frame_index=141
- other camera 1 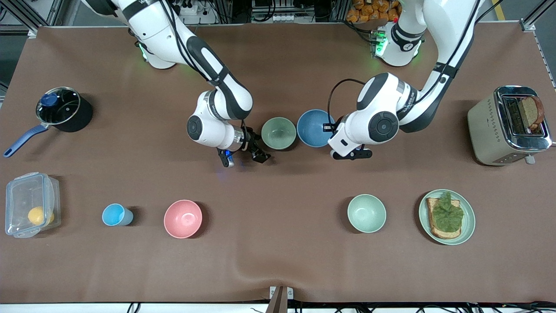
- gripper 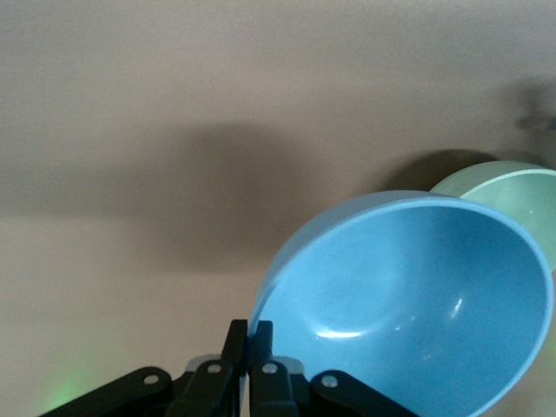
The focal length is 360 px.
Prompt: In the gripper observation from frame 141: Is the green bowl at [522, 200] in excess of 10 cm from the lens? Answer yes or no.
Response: yes

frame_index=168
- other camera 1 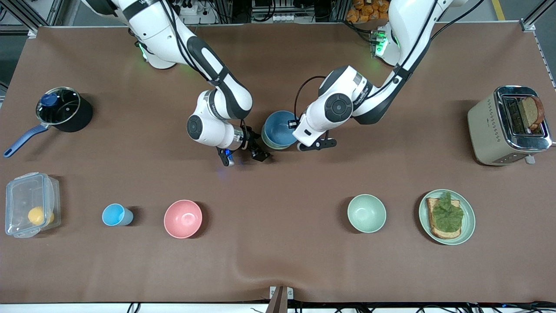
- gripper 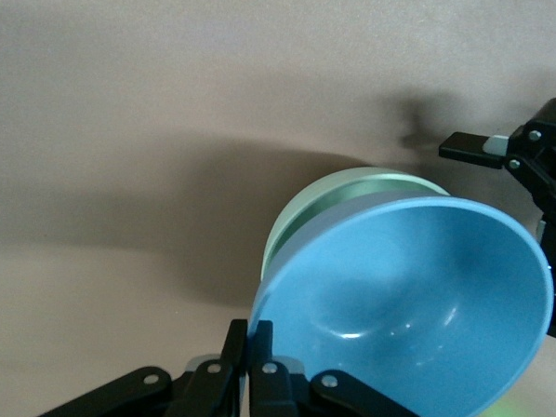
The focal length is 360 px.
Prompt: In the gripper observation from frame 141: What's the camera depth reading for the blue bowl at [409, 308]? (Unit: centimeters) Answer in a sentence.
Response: The camera is 19.8 cm from the blue bowl at [409, 308].

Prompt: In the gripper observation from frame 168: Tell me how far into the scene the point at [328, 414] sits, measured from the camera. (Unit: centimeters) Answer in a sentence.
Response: The depth is 10.4 cm.

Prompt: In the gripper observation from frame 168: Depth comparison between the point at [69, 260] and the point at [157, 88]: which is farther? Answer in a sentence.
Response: The point at [69, 260] is deeper.

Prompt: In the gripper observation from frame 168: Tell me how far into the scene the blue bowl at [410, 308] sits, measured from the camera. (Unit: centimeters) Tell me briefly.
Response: Depth: 19.8 cm.

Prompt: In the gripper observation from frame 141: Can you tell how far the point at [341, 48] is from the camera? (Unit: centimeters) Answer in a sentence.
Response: I'd estimate 23.8 cm.

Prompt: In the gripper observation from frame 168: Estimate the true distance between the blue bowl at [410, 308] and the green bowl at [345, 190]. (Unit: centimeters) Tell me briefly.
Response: About 7.6 cm.

